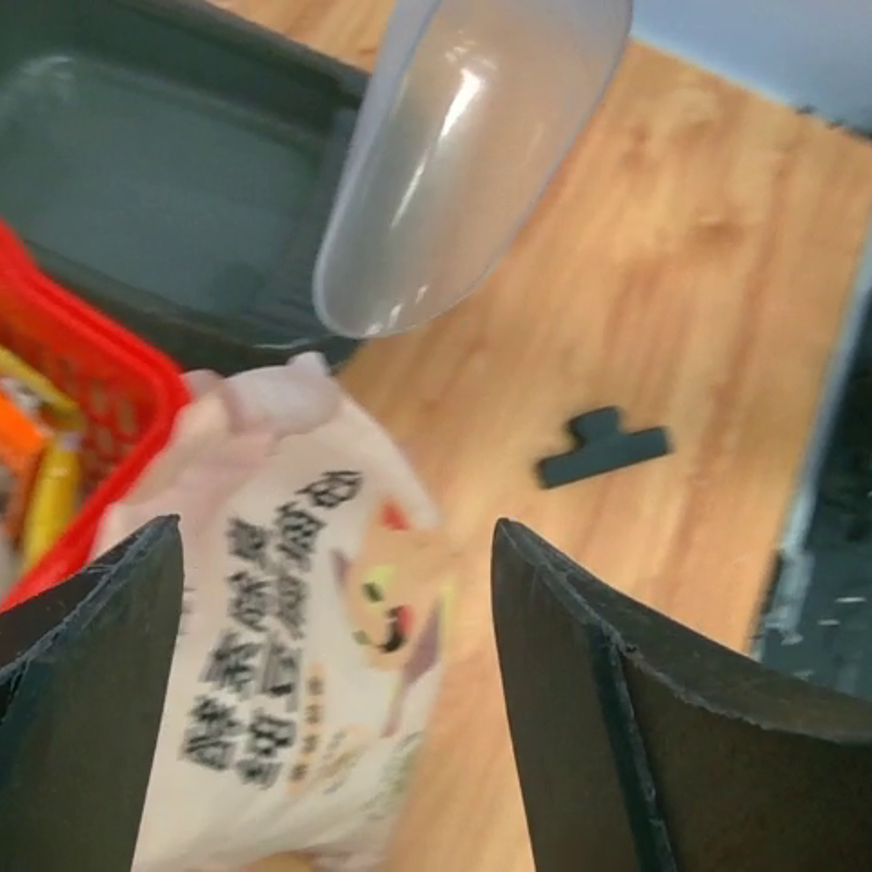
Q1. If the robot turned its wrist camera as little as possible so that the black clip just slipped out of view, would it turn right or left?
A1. left

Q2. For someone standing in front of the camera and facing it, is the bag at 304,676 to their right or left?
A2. right

